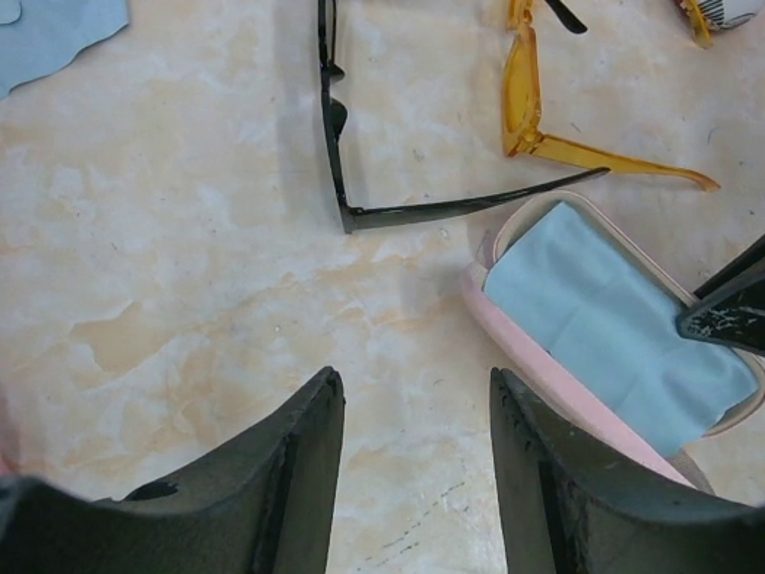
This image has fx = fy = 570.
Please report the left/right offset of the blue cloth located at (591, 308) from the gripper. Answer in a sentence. I'd say 3.5in right.
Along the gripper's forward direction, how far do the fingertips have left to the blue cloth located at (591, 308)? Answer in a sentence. The blue cloth located at (591, 308) is 4.1in ahead.
